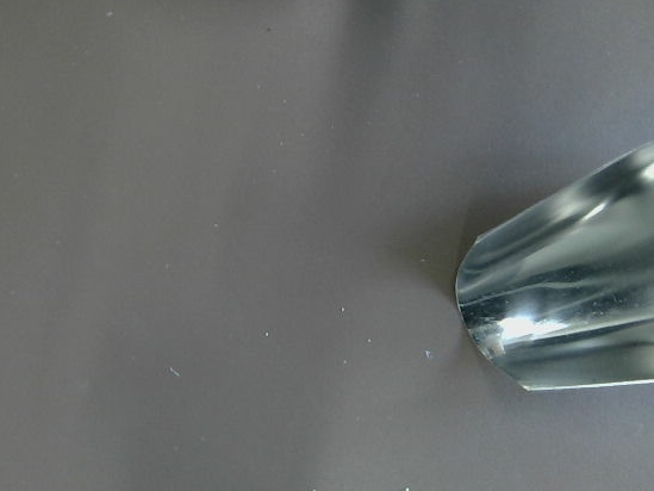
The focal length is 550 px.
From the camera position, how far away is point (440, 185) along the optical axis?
26.1 cm

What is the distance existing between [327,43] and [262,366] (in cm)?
15.7

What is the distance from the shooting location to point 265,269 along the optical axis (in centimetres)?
26.2

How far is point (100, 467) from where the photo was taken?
263 mm

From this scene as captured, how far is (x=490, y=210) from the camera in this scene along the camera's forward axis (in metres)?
0.260

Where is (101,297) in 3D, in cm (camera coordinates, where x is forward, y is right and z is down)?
(26.3, -10.8, 2.5)

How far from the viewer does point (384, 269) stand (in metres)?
0.261

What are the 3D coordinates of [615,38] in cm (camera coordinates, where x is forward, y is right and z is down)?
(26.0, 13.6, -9.8)

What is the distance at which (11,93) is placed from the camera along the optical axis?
264 mm

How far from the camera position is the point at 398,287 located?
26.1cm

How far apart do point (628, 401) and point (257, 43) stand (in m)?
0.242

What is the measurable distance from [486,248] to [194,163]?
0.142m

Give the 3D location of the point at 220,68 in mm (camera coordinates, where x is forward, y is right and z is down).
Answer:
(263, -51, -85)

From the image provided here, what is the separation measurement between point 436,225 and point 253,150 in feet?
0.309

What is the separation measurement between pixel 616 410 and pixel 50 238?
0.279m

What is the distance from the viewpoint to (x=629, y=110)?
0.259 metres

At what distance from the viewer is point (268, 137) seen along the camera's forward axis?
262mm

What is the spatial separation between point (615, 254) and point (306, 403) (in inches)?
6.05
